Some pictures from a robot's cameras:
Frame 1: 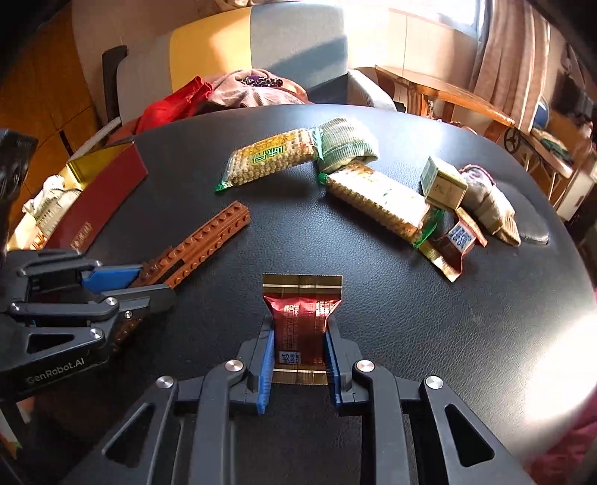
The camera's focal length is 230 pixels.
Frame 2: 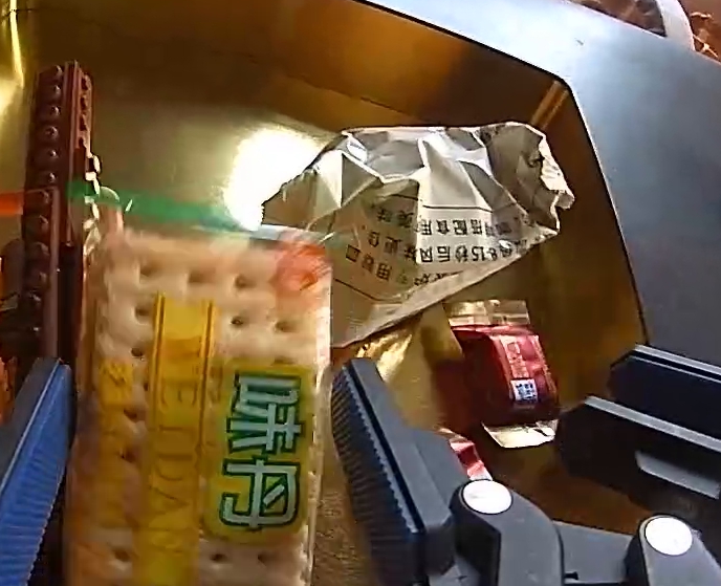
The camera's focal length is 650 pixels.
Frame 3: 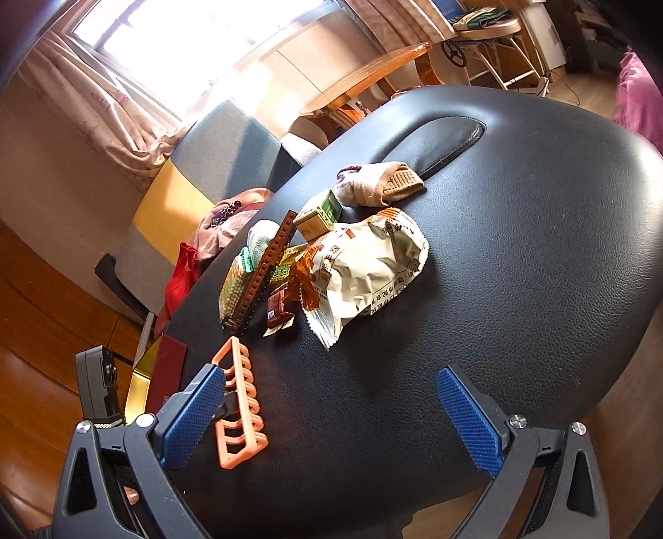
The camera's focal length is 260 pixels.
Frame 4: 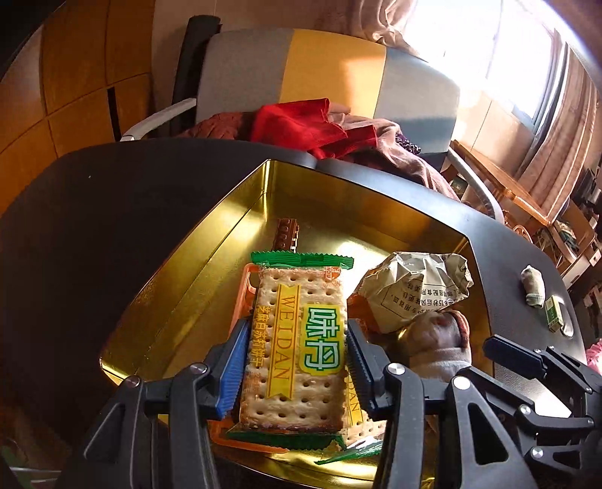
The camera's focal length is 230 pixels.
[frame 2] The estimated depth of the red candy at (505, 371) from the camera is 21.3 centimetres.
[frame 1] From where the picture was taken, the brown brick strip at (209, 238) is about 15.6 centimetres away.
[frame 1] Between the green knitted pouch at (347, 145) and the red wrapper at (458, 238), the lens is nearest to the red wrapper.
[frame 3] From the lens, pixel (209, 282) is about 52.2 centimetres away.
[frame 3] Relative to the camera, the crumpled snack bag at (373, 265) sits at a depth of 16.1 centimetres.
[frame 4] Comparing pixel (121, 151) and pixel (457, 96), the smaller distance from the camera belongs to pixel (121, 151).
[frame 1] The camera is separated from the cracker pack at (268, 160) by 19.9 centimetres.
